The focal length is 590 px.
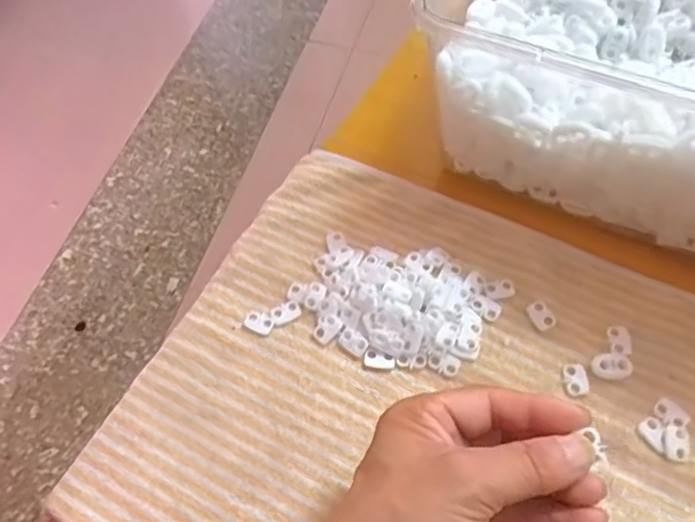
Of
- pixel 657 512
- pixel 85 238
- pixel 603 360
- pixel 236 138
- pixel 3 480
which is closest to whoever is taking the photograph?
pixel 657 512

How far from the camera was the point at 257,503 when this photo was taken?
1.048ft

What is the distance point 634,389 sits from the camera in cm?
33.5

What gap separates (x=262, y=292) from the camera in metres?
0.38

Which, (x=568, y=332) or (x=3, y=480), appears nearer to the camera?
(x=568, y=332)

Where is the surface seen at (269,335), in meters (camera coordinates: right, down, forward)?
(-0.049, 0.047, 0.366)

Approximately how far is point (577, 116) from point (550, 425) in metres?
0.18

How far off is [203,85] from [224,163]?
0.655ft

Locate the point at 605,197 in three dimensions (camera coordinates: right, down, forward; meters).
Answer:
(0.155, -0.038, 0.353)

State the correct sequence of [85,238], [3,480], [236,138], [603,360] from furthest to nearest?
1. [236,138]
2. [85,238]
3. [3,480]
4. [603,360]

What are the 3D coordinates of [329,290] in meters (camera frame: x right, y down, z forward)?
(-0.011, 0.019, 0.374)

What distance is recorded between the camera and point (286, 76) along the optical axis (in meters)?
1.22

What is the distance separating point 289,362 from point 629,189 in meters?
0.22

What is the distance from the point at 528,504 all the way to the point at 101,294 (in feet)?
2.77

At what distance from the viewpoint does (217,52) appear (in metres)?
1.25

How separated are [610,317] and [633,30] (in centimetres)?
18.3

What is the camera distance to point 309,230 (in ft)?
1.32

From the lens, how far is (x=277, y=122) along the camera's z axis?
114.5cm

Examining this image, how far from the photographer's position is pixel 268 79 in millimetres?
1204

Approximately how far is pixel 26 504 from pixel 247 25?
3.300 ft

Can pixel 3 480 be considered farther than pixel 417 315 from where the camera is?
Yes

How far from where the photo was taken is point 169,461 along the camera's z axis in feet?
1.09
